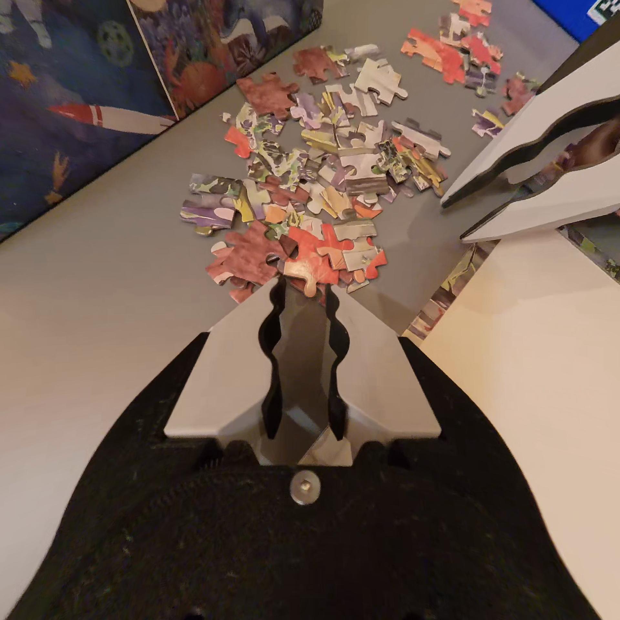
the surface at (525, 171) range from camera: 17.7 cm.
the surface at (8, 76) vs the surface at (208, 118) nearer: The surface at (8, 76).
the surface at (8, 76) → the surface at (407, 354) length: 19.0 cm.
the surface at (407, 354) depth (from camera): 8.7 cm.
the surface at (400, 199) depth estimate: 18.6 cm.
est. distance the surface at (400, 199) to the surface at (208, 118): 14.3 cm.
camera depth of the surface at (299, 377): 14.6 cm.
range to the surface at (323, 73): 20.0 cm.
